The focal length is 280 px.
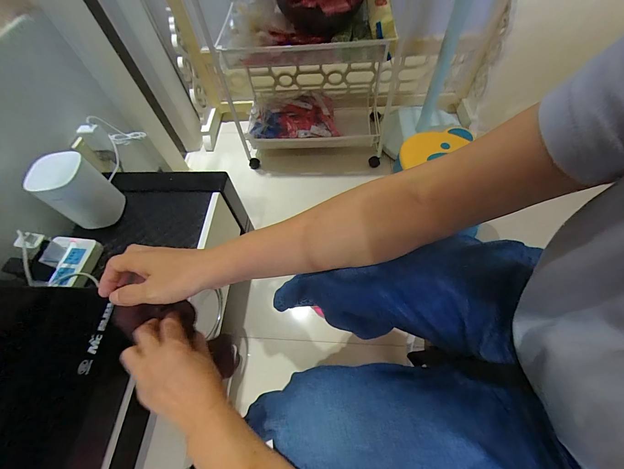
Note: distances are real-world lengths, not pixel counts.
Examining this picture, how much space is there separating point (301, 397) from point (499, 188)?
272 millimetres

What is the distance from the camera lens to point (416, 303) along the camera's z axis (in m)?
0.343

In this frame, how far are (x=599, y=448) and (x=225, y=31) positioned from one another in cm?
95.5

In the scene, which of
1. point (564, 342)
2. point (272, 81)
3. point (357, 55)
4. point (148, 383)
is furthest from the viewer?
point (272, 81)

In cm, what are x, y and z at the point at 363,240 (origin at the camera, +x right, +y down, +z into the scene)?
(5.2, 0.6, 28.6)

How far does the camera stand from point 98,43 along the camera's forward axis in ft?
2.097

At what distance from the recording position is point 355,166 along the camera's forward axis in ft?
3.373

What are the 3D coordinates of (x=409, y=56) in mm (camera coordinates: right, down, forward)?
(316, -579, 913)

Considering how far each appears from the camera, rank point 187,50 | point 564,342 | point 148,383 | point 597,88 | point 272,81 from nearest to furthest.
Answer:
point 597,88 → point 564,342 → point 148,383 → point 187,50 → point 272,81

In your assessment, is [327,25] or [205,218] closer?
[205,218]

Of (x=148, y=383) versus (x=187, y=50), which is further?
(x=187, y=50)

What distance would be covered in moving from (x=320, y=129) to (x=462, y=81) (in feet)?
1.832

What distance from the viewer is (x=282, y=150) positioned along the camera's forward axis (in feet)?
3.214

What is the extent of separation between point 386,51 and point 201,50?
22.59 inches

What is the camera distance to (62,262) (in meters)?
0.534

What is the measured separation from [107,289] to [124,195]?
39.6 centimetres

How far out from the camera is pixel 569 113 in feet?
0.649

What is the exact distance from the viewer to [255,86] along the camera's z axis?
39.08 inches

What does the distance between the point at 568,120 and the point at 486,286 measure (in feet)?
0.741

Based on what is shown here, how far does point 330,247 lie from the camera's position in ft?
0.935

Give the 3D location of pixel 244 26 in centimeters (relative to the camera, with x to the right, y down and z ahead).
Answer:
(-15.4, -47.2, 63.6)

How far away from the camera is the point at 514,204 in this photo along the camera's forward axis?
26.3 cm

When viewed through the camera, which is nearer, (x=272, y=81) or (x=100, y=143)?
(x=100, y=143)
